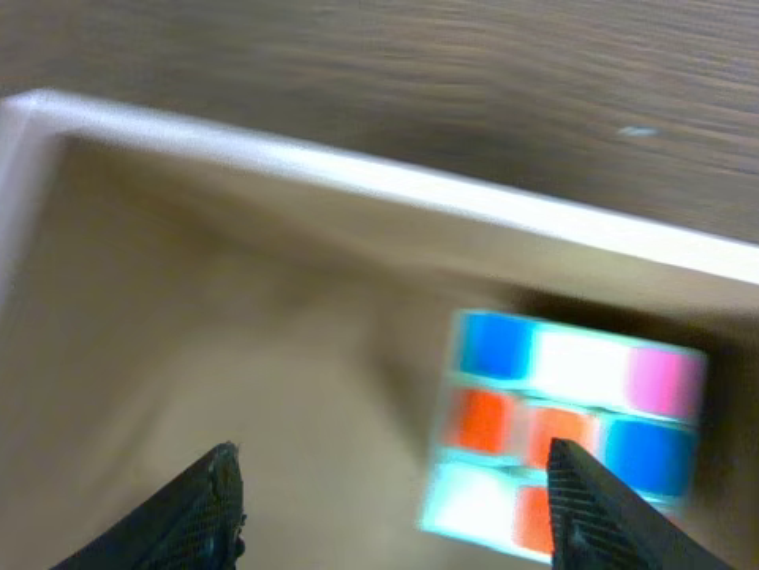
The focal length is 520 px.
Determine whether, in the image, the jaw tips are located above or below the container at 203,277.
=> Below
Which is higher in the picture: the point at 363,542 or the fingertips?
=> The fingertips
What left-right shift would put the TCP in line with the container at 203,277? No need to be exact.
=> Left by 7cm
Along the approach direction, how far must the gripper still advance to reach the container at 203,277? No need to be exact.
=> 12cm
